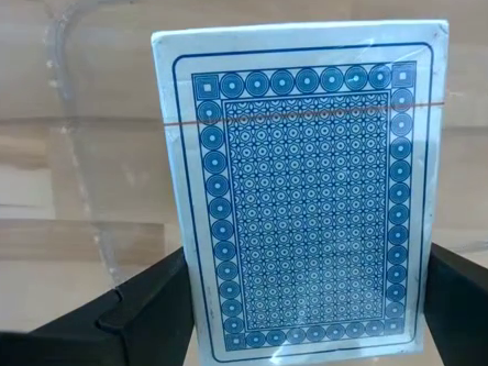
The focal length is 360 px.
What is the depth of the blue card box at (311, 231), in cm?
8.9
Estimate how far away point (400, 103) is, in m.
0.078
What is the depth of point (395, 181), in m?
0.084
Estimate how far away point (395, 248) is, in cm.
8.9
